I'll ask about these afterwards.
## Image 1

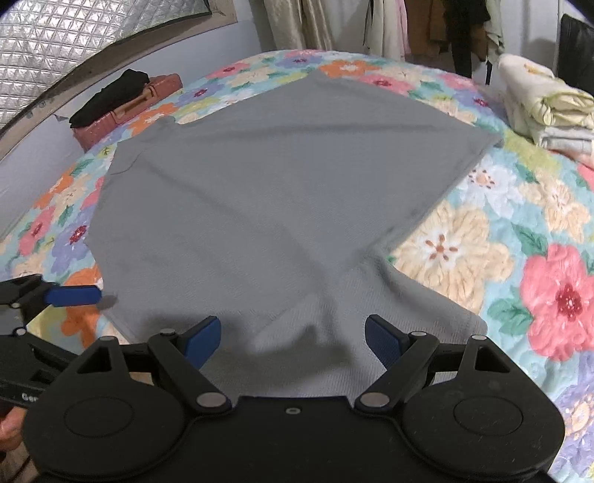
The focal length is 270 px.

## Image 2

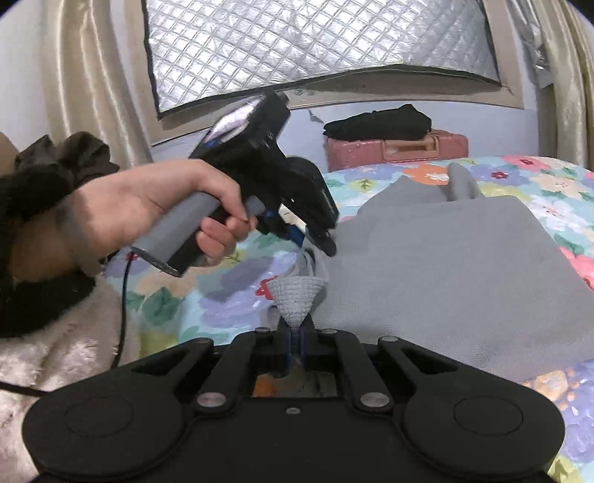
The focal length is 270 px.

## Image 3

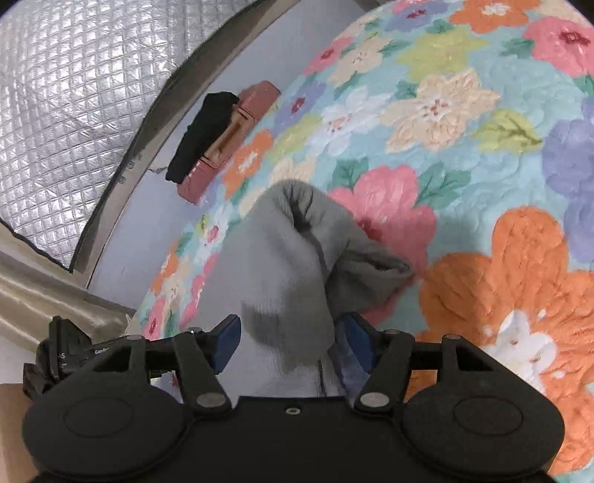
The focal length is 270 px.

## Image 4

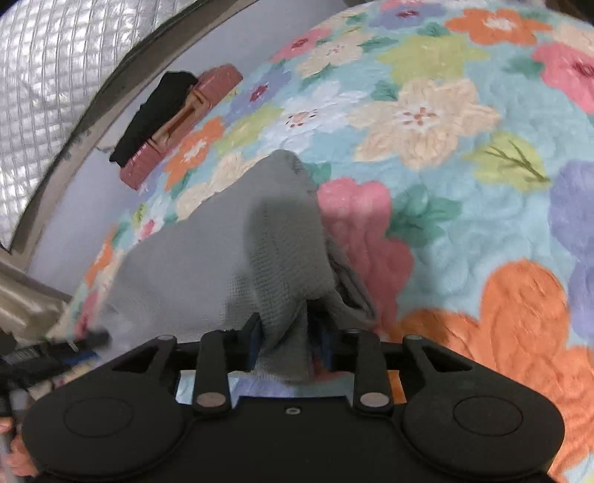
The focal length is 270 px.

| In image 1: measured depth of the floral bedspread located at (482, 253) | 9.7 inches |
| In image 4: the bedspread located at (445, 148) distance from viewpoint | 7.1 inches |
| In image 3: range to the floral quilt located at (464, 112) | 8.0 inches |
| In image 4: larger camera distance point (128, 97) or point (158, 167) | point (128, 97) |
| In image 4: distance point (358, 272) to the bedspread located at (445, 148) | 4.8 inches |
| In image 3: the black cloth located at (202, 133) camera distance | 27.9 inches |
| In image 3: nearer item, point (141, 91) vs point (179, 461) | point (179, 461) |
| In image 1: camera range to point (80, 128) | 26.5 inches |
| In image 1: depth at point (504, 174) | 12.2 inches |
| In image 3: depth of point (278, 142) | 19.2 inches |
